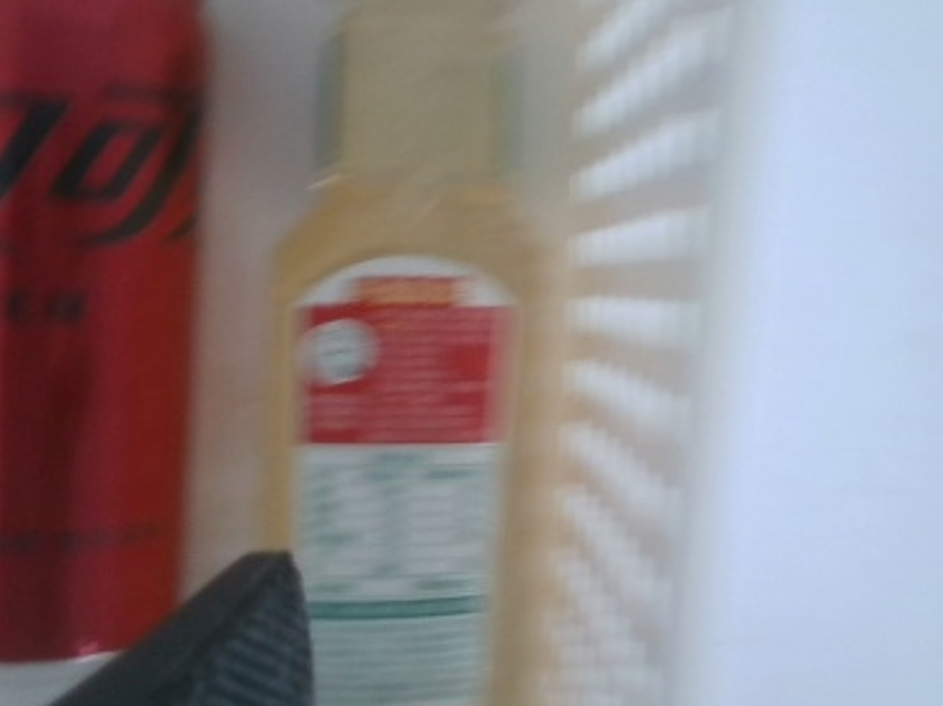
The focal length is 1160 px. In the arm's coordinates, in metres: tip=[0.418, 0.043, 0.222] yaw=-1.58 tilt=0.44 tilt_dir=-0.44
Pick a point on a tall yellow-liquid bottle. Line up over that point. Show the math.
Tall yellow-liquid bottle: at (408, 289)
Where the gripper would land: (519, 477)
Gap right in the image ≈ -0.026 m
Gap up in the image ≈ 0.045 m
Image right, in the arm's axes = (cos(yaw), sin(yaw)) = (cos(-1.58), sin(-1.58)) = (-0.009, -1.000)
Image up, in the arm's axes = (-sin(yaw), cos(yaw)) = (1.000, -0.009)
Move = gap right × image right + gap up × image up = -0.026 × (-0.009, -1.000) + 0.045 × (1.000, -0.009) = (0.045, 0.026) m
Target = tip + move = (0.418, 0.043) + (0.045, 0.026) = (0.463, 0.069) m
Length of the move = √(0.045² + 0.026²) = 0.052 m
Lined up before moving (within 0.02 m)? 0.052 ≥ 0.02, so no
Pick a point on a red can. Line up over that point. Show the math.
Red can: at (63, 37)
Where the gripper would land: (519, 477)
Gap right in the image ≈ -0.090 m
Gap up in the image ≈ 0.094 m
Image right, in the arm's axes = (cos(yaw), sin(yaw)) = (cos(-1.58), sin(-1.58)) = (-0.009, -1.000)
Image up, in the arm's axes = (-sin(yaw), cos(yaw)) = (1.000, -0.009)
Move = gap right × image right + gap up × image up = -0.090 × (-0.009, -1.000) + 0.094 × (1.000, -0.009) = (0.095, 0.089) m
Target = tip + move = (0.418, 0.043) + (0.095, 0.089) = (0.513, 0.132) m
Length of the move = √(0.095² + 0.089²) = 0.130 m
Lined up before moving (within 0.02 m)? 0.130 ≥ 0.02, so no
